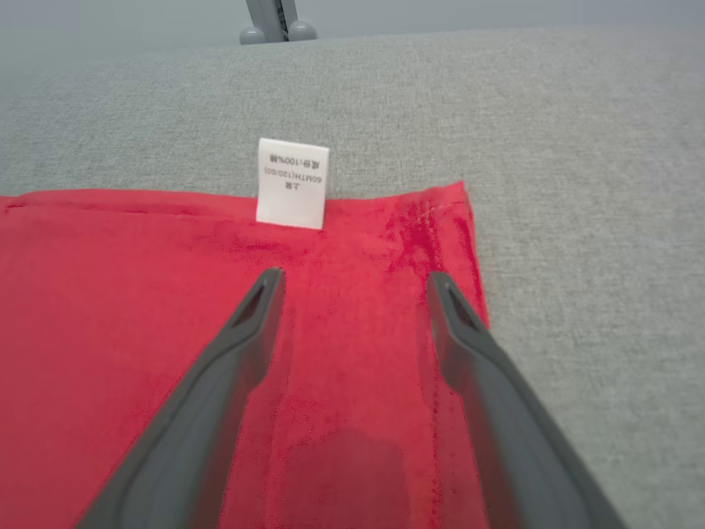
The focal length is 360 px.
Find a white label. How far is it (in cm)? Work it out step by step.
Pixel: (291, 162)
Edge pixels: (287, 225), (294, 143)
Span in the image = √((294 − 287)² + (225 − 143)²) = 82 px
Physical span ≈ 3.1 cm
Depth = focal length × physical span ÷ span in the image = 360 × 3.1 ÷ 82 = 13.6 cm
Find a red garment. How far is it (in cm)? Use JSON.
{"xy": [69, 289], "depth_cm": 13.4}
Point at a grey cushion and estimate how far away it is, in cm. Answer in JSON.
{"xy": [634, 144], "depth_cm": 16.3}
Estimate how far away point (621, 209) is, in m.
0.14
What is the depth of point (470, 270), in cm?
12.5
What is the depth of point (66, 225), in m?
0.15
